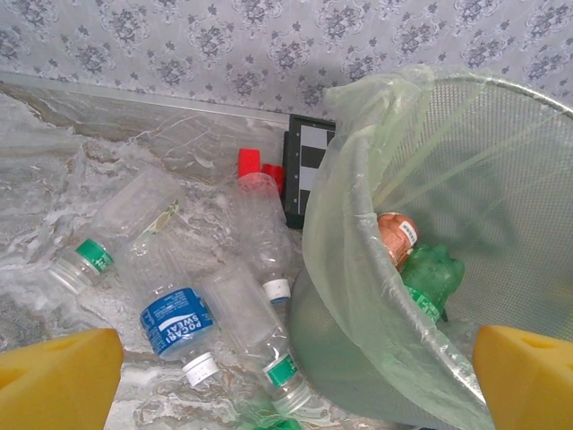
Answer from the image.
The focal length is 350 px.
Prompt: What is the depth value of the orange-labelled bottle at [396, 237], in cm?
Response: 38.7 centimetres

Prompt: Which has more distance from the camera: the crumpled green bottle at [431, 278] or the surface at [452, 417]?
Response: The crumpled green bottle at [431, 278]

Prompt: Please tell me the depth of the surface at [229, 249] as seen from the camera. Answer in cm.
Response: 46.0 centimetres

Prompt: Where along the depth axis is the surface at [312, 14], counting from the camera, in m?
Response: 0.478 metres

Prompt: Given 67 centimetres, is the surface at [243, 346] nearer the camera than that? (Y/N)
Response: Y

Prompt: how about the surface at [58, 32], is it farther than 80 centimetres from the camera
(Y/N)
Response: N

